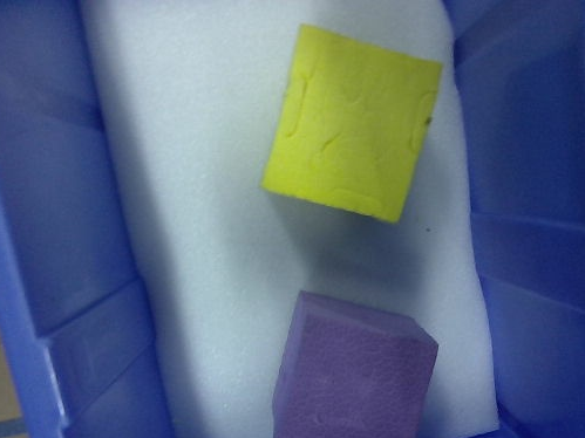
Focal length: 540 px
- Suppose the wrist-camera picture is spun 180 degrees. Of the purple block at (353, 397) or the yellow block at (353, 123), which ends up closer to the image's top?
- The purple block.
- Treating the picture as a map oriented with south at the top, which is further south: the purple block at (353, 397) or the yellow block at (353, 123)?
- The yellow block.
